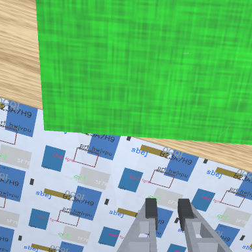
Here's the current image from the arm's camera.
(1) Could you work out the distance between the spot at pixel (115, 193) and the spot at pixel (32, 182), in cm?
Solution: approx 42.7 cm
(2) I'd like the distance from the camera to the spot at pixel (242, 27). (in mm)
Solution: The spot at pixel (242, 27) sits about 271 mm away.
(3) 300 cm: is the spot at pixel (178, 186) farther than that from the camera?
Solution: nope
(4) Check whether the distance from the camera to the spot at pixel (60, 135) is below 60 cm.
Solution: nope
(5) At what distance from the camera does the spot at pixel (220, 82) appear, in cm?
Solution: It's 29.4 cm away.
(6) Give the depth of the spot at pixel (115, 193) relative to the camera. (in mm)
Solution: 1388 mm, roughly.
